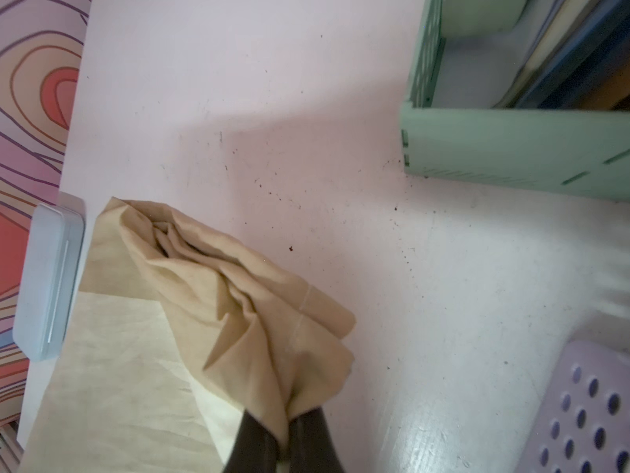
foreground pick, point <293, 120> vs point <421, 192>	point <421, 192>
point <302, 410> z-depth (centimetres)	7
point <421, 192> to point <152, 252> straight line (centimetres)	17
farther one between point <492, 244> and point <152, 252>	point <492, 244>
point <165, 39> range from camera (centimetres)	30
viewer distance to point <560, 333> (centimetres)	17
